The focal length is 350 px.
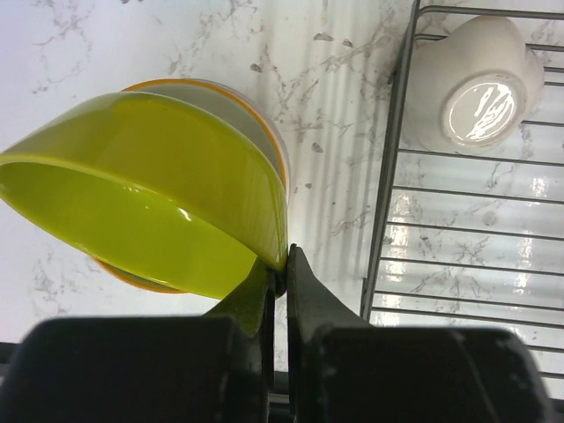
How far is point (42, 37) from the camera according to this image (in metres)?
0.300

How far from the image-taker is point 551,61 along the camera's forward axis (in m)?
0.283

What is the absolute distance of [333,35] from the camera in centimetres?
28.8

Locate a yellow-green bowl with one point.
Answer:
[150, 195]

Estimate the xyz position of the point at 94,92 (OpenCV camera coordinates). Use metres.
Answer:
(-0.171, -0.107, 0.305)

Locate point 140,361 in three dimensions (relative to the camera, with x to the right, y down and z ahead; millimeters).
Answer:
(-14, 14, 32)

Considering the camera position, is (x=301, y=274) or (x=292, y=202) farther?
(x=292, y=202)

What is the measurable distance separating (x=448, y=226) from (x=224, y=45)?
253mm

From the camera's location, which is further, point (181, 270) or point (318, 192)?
point (318, 192)

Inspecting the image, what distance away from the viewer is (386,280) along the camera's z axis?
1.044 ft

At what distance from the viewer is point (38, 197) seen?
139mm

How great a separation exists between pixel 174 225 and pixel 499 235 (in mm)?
279

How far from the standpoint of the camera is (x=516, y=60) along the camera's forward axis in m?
0.216

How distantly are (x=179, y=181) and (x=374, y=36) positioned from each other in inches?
10.08

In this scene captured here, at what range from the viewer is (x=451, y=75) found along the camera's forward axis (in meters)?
0.222

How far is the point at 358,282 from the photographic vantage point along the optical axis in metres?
0.319

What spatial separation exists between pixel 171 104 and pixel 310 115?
0.657ft

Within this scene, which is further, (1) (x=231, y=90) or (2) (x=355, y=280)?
(2) (x=355, y=280)
